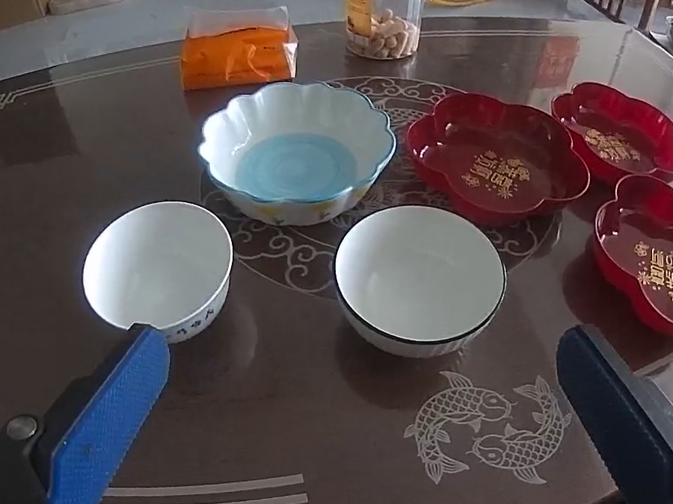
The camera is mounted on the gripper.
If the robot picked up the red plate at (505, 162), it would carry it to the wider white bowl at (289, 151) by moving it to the left in the frame.
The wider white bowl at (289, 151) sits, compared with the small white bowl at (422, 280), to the left in the photo.
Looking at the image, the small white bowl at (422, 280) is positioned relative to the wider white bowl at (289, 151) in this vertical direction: down.
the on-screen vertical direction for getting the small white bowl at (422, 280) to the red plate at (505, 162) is up
